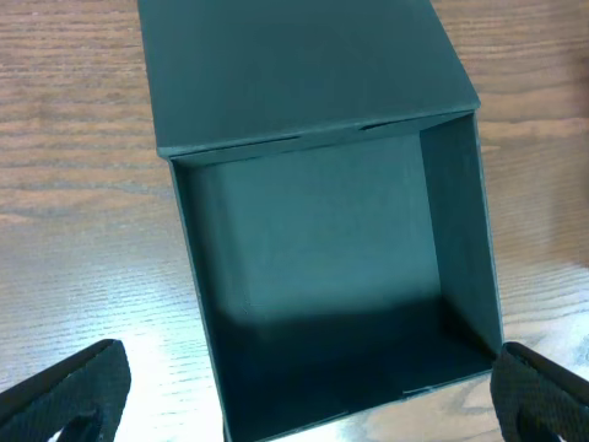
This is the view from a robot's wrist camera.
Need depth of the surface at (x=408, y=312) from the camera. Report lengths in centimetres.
Close to 33.6 cm.
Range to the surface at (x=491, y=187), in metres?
0.345 m from the camera.
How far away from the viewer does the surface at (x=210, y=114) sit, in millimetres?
That's 229 mm.
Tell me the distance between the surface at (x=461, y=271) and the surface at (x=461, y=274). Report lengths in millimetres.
Just about 2 mm.
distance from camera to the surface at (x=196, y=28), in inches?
Roughly 10.2 in.
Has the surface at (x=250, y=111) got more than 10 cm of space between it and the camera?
yes
